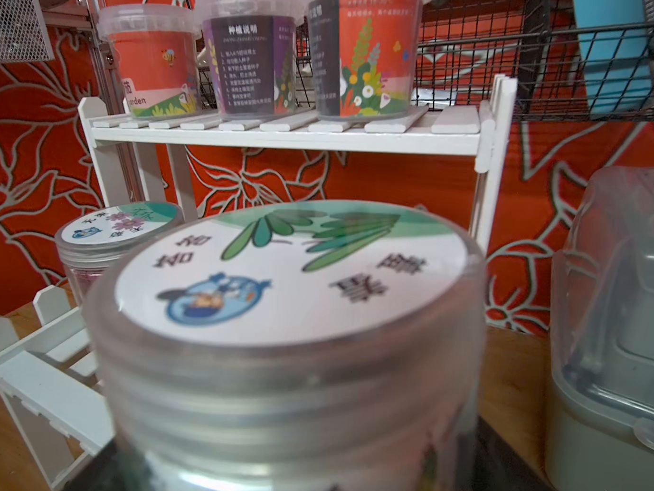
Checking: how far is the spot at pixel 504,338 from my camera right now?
43.6 cm
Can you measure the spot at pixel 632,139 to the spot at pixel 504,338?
24.8 cm
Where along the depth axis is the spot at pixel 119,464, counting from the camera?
6.7 cm
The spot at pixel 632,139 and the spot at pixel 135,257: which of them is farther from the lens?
the spot at pixel 632,139
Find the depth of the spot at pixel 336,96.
16.3 cm
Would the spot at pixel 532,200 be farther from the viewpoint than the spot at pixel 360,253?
yes
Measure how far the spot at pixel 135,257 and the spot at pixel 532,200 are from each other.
44.6 cm
